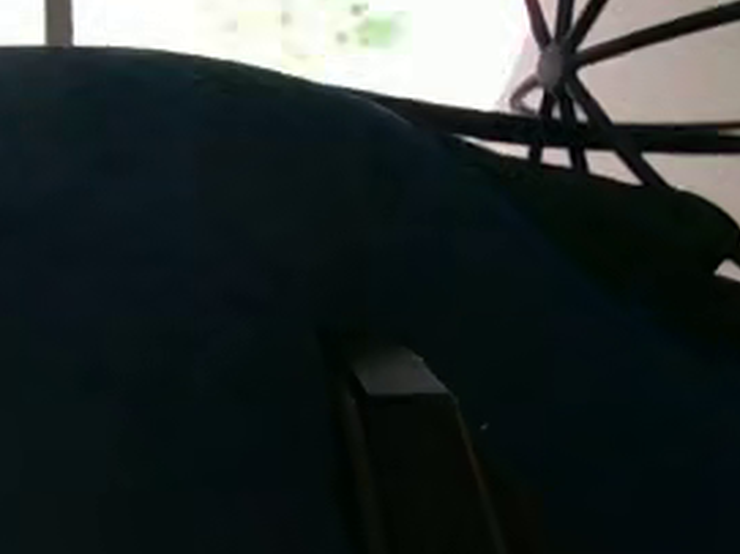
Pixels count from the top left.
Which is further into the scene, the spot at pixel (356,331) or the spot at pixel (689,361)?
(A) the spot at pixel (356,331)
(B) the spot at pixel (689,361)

B

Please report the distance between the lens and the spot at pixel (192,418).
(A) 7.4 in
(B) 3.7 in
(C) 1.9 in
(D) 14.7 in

B

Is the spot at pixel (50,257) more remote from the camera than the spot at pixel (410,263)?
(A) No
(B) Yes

A

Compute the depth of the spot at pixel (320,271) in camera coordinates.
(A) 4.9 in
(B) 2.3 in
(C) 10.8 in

A

